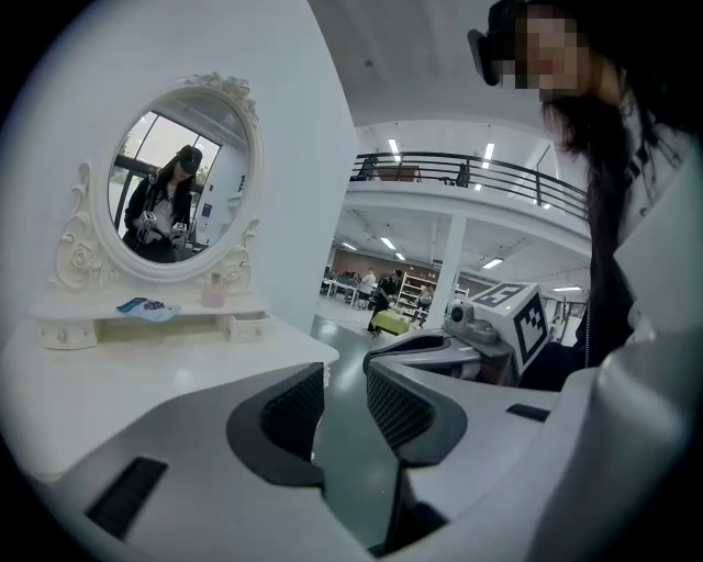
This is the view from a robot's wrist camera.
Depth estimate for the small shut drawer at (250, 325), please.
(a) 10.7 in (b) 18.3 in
b
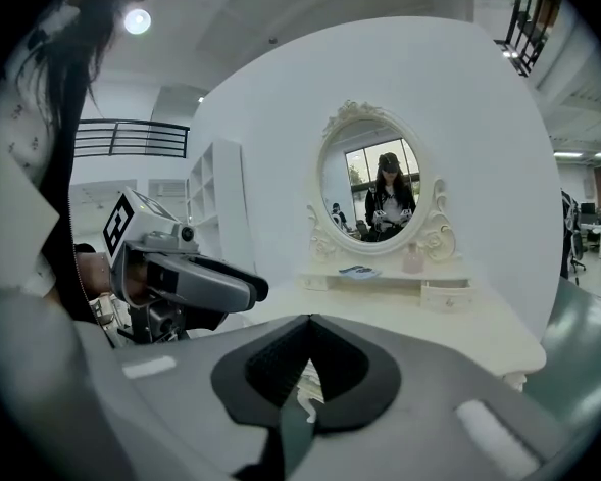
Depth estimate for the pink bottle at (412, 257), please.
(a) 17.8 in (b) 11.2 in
a
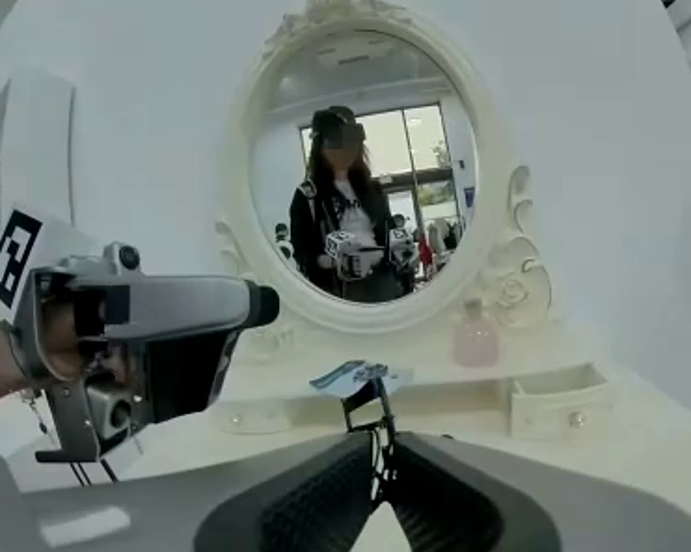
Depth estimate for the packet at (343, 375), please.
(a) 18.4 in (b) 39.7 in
a
